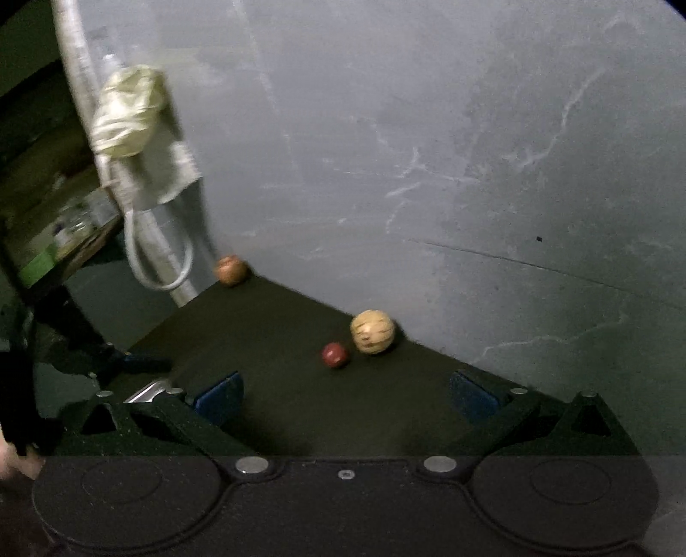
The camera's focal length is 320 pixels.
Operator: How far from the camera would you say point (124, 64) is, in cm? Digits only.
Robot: 48.8
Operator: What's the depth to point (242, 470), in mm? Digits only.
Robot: 53
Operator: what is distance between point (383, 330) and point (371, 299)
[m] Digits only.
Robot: 0.057
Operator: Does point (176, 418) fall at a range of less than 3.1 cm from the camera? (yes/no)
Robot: no
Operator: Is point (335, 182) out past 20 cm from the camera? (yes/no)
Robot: yes
